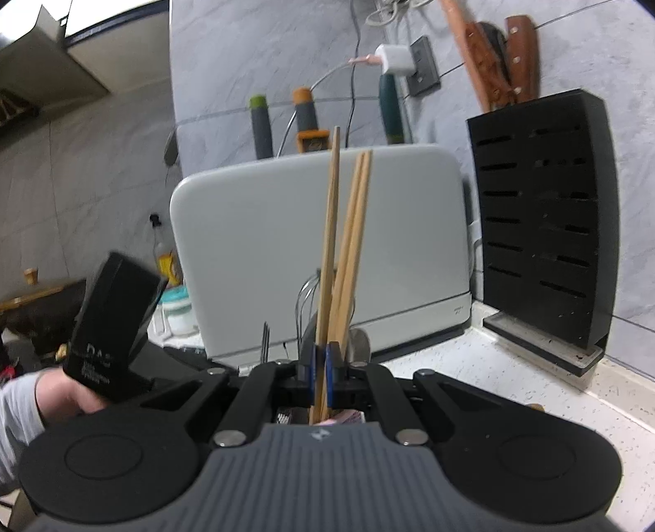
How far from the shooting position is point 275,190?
34.1 centimetres

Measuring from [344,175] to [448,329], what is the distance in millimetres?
277

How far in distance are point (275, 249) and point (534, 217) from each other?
28.5 centimetres

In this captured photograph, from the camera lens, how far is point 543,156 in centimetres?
22.3

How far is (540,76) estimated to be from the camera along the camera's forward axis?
23.0 cm

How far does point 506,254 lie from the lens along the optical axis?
307 millimetres

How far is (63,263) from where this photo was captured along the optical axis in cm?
84.4

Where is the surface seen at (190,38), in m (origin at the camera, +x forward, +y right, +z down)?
(0.400, -0.240, -0.409)

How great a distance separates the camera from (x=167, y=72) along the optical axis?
776mm

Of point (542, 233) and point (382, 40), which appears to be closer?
point (542, 233)

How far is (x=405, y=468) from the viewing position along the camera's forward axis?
4.8 cm

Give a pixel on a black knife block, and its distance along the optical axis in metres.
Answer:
(542, 212), 0.243 metres

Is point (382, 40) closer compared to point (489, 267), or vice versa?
point (489, 267)

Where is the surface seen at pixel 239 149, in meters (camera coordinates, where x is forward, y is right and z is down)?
(0.462, -0.142, -0.189)

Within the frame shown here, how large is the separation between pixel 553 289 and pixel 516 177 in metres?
0.119

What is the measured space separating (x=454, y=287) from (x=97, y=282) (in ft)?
1.407

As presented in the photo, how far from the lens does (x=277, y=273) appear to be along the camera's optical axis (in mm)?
359

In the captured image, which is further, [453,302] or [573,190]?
[453,302]
